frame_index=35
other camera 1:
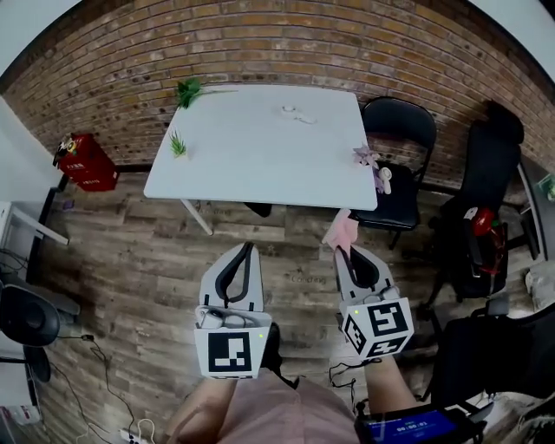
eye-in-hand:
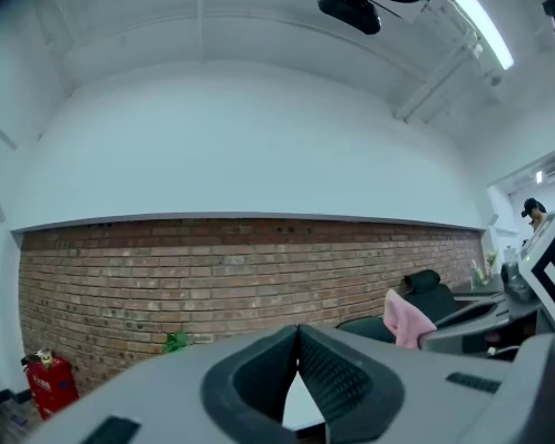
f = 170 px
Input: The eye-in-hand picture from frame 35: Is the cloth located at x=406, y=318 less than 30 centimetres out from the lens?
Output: Yep
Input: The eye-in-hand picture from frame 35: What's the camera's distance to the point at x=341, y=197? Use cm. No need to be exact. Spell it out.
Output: One hundred centimetres
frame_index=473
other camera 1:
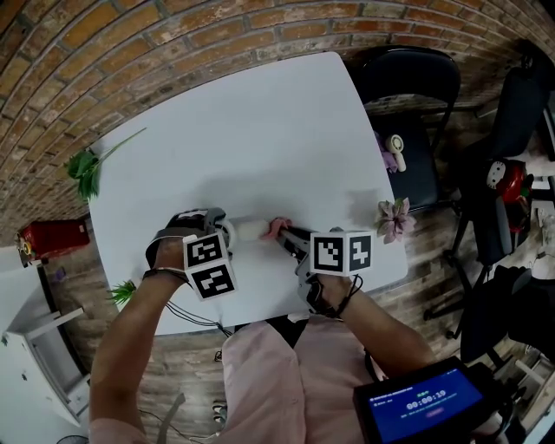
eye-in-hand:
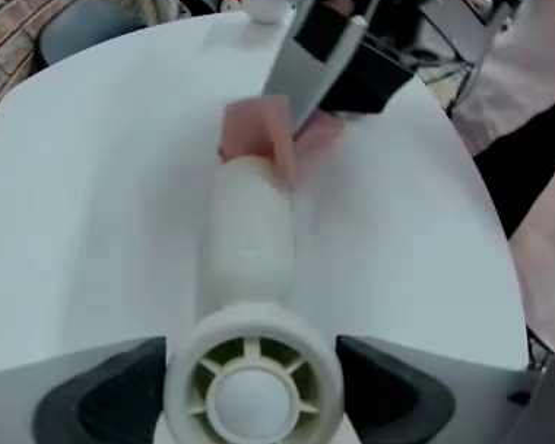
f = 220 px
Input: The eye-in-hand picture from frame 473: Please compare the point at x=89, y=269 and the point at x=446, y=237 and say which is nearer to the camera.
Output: The point at x=89, y=269
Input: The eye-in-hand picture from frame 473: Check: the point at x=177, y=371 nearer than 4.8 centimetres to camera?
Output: Nope
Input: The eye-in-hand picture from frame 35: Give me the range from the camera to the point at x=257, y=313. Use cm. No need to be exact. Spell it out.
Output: Eighty-one centimetres
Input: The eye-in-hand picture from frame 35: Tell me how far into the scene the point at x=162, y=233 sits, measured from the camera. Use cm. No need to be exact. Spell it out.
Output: Eighty-nine centimetres
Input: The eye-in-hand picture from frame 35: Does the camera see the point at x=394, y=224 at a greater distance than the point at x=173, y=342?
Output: Yep
